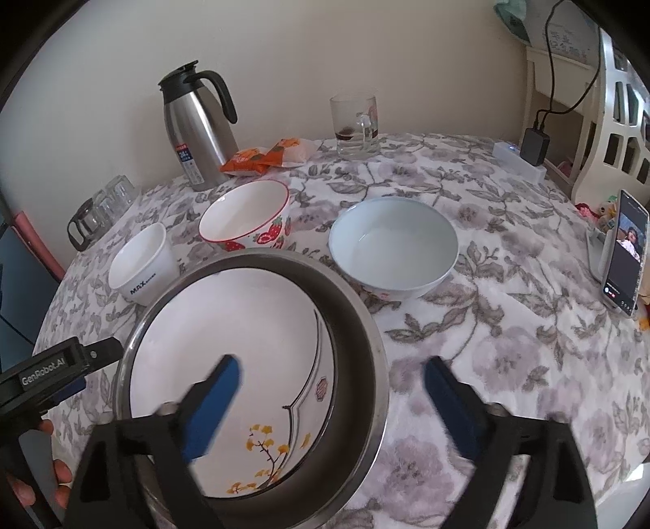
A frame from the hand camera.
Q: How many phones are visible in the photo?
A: Just one.
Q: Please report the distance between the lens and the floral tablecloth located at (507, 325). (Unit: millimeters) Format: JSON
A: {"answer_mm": 190}
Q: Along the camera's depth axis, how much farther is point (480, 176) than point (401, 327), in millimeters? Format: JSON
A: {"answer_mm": 118}
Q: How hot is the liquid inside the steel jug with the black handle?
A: I can't tell from the photo whether the jug holds any liquid or how hot it would be.
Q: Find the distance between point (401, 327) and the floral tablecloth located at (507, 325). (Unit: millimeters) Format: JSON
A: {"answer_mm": 107}
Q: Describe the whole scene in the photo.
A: A table with a flower-patterned cloth holds a large metal bowl with a white plate in it, several smaller bowls, a steel jug, some glassware and a couple of orange packets. A phone is propped up on the right, near a white chair. Black gripper parts with blue pads show at the bottom of the view.
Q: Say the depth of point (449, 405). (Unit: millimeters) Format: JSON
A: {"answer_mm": 75}
